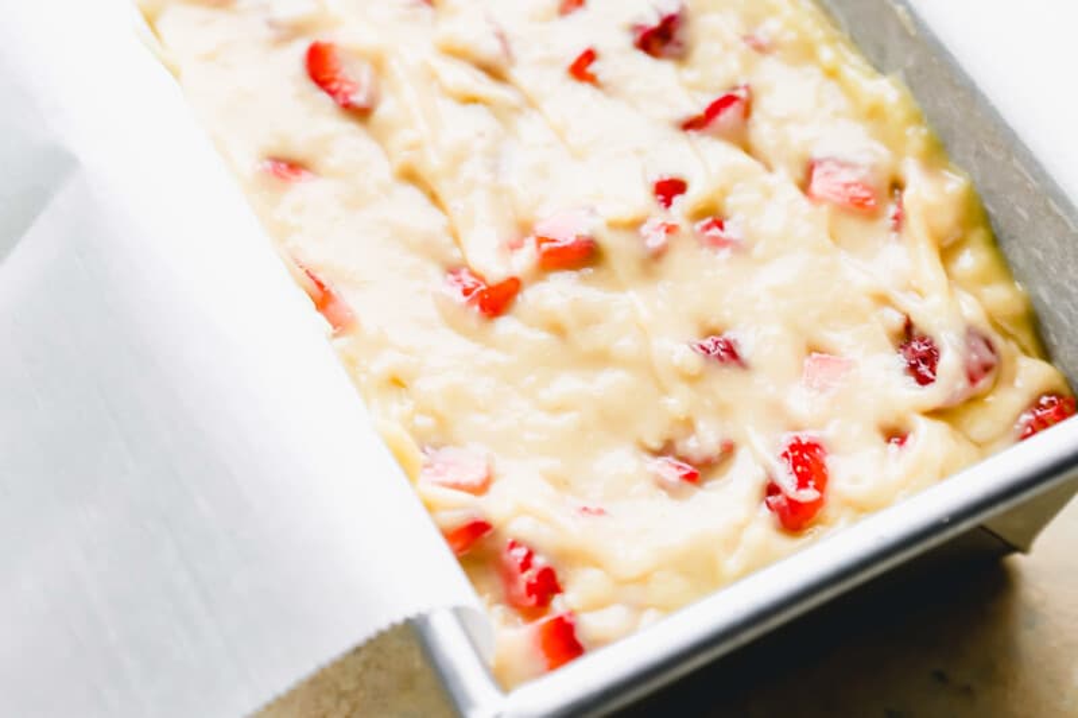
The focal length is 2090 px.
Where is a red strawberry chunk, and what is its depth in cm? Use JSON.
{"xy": [802, 486], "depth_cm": 35.0}
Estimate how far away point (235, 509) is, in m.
0.331
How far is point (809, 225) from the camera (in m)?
0.377
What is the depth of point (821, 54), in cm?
40.1
